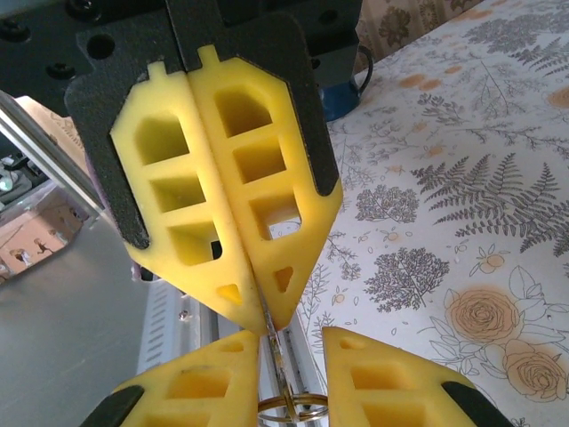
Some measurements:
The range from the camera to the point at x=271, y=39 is 3 inches.
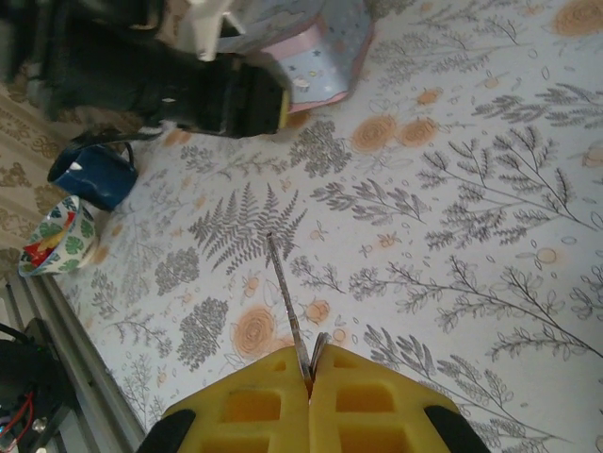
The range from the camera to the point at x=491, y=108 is 11 inches.
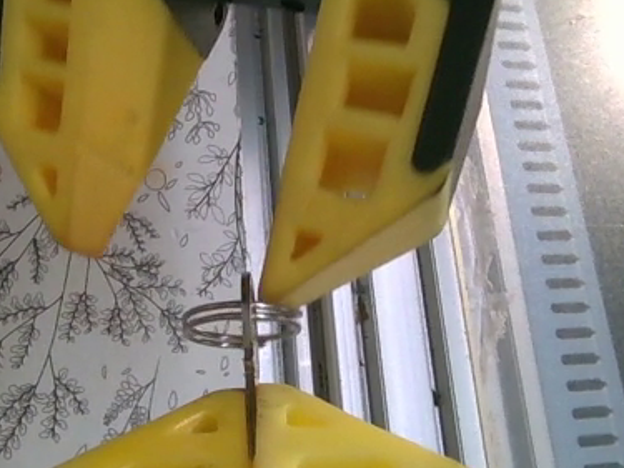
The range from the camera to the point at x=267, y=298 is 4 inches.
